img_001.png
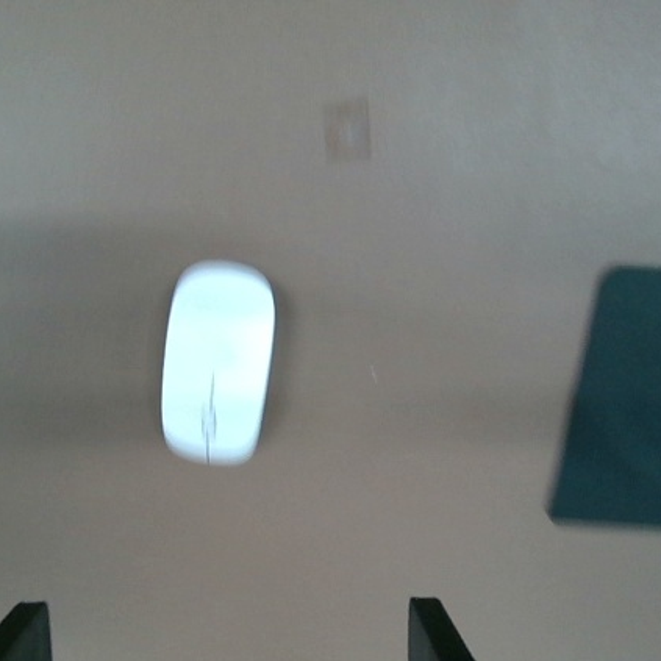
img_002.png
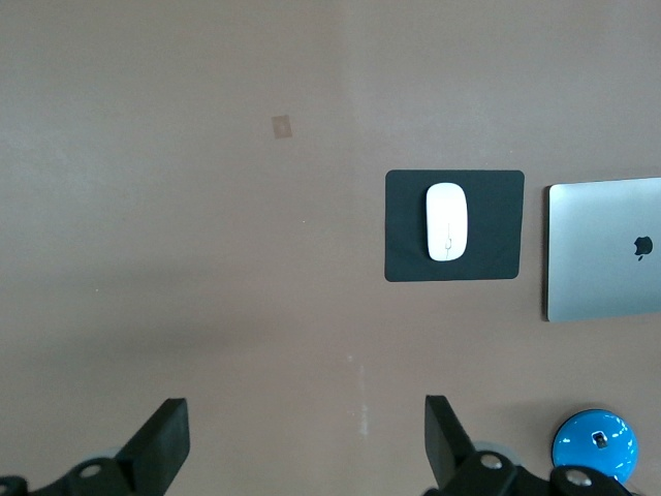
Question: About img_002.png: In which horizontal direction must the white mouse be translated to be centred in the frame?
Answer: left

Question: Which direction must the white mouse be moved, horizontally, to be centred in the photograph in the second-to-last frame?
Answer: right

